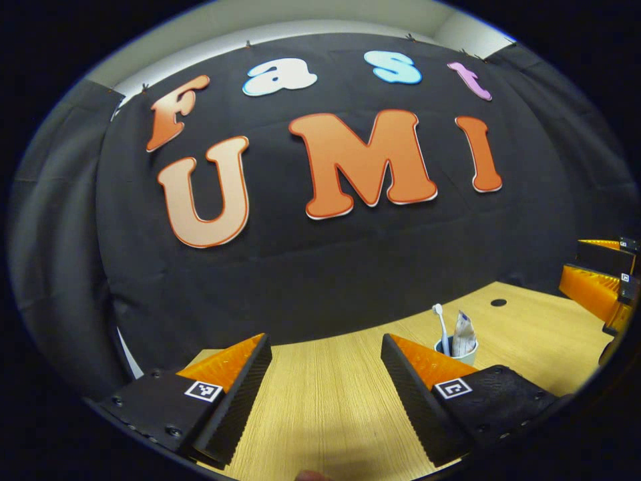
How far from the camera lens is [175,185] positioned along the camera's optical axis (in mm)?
501

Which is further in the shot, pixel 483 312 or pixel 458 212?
pixel 458 212

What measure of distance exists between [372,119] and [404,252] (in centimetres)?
44.9

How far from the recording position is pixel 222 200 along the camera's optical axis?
1.727 ft

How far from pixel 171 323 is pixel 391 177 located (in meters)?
0.907

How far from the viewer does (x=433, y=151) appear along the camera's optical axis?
543mm

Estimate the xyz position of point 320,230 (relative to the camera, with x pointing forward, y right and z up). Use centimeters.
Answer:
(56.4, -0.1, 3.1)

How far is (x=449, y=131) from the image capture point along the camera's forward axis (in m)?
0.536

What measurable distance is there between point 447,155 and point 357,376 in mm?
738

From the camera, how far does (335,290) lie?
23.33 inches

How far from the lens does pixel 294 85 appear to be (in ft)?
1.560

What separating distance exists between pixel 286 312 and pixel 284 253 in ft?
0.675

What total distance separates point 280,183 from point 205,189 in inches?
8.42

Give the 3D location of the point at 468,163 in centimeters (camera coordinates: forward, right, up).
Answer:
(55.6, 49.9, 30.3)

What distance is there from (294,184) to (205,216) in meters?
0.268

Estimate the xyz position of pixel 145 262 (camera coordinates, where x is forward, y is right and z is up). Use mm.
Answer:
(532, -579, -76)

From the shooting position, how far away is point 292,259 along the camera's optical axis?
0.573 meters

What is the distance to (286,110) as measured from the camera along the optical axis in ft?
1.612

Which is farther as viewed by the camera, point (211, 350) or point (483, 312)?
point (211, 350)

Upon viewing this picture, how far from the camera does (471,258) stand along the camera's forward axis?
605mm
